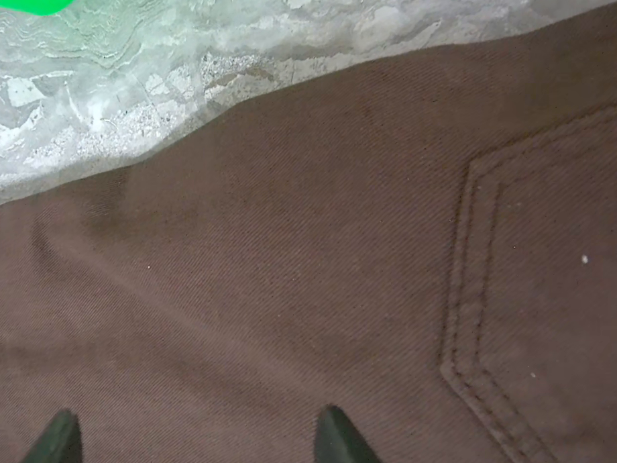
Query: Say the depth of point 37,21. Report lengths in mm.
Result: 265 mm
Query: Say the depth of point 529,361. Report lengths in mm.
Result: 172 mm
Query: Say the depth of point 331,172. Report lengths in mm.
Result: 196 mm
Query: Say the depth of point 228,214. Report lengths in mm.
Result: 202 mm
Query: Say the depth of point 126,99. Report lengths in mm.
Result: 252 mm
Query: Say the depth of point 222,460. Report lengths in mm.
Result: 210 mm
